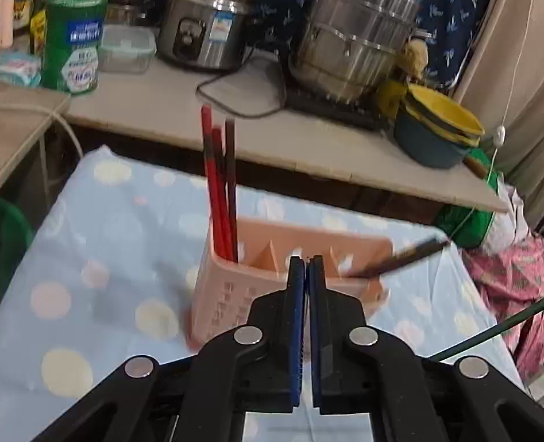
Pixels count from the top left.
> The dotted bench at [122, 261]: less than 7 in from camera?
no
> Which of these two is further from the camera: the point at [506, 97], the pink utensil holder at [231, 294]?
point at [506, 97]
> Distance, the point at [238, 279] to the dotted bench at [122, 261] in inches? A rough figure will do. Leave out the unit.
8
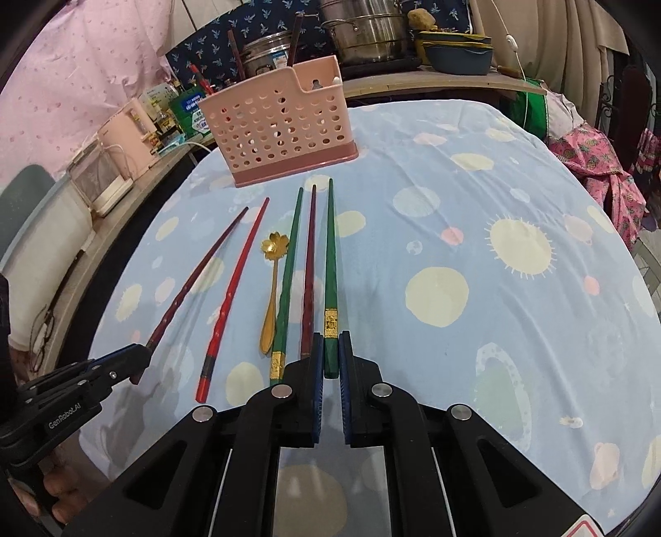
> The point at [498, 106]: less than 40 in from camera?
yes
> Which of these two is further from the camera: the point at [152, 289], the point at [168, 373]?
point at [152, 289]
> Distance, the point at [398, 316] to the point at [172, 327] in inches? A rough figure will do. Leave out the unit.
8
